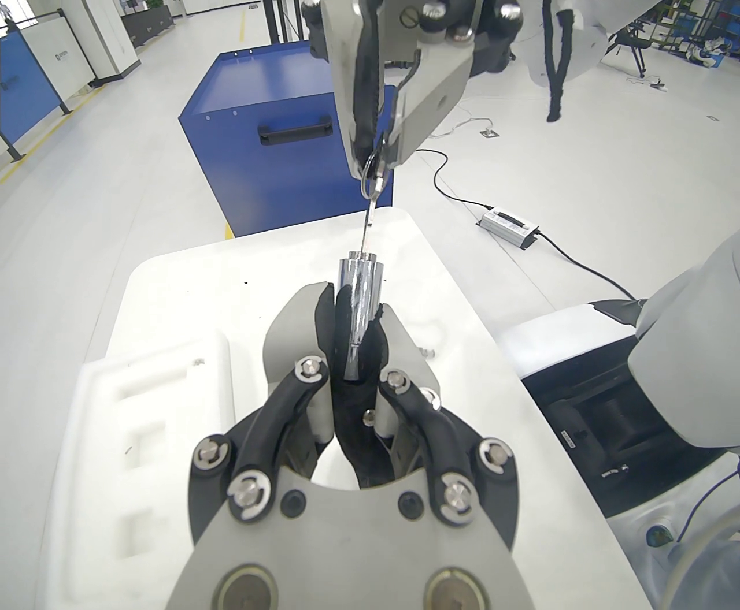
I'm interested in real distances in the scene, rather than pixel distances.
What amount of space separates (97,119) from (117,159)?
5.386ft

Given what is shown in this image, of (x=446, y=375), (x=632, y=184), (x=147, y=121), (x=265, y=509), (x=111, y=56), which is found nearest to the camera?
(x=265, y=509)

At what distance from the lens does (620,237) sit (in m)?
1.404

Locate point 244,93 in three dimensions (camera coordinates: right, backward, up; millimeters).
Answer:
(-233, -566, 461)

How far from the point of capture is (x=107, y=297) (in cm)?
133.1

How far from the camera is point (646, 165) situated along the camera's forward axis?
1819 mm

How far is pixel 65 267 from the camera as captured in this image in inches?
58.92

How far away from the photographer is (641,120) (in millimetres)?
2258

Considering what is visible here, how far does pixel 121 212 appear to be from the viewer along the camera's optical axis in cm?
179.1

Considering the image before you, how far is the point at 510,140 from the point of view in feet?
6.883

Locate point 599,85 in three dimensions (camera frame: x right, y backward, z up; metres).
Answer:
(2.804, -2.850, 2.574)

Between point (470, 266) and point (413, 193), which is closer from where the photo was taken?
point (470, 266)

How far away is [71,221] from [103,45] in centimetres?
449.0

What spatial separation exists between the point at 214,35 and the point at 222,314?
7.064 m

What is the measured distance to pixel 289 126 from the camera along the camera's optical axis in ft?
1.703

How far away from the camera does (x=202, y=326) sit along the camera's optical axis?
0.460m

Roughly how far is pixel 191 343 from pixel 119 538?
237 mm

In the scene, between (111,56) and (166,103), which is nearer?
(166,103)

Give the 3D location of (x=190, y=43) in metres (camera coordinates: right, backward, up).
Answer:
(-3.049, -4.717, 4.969)

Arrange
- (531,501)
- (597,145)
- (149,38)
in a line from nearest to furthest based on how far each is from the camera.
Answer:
1. (531,501)
2. (597,145)
3. (149,38)

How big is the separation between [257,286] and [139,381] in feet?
0.758

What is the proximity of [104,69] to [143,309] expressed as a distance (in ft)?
20.966
